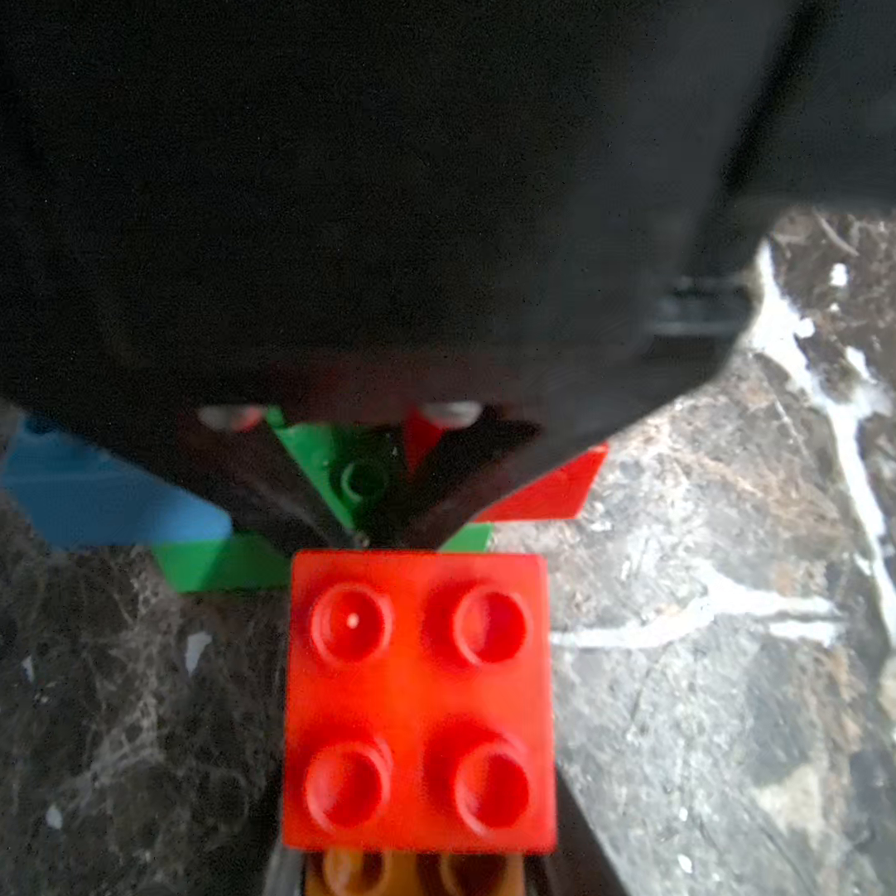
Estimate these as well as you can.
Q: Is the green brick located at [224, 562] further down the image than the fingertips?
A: no
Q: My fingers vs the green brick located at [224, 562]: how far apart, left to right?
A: left by 34 millimetres
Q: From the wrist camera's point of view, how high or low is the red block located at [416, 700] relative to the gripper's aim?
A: up by 35 millimetres
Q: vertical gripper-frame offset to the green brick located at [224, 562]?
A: up by 22 millimetres
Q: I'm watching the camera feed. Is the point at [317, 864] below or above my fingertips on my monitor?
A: below
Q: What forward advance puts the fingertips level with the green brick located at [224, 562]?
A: ~25 millimetres
